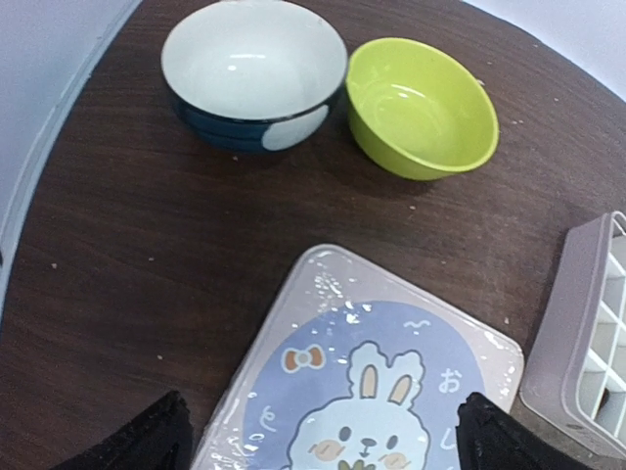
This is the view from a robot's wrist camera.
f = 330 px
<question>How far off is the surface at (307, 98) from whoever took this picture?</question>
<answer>around 211 mm</answer>
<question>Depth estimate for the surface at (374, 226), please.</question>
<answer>around 219 mm</answer>
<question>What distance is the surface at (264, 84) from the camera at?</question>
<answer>around 215 mm</answer>
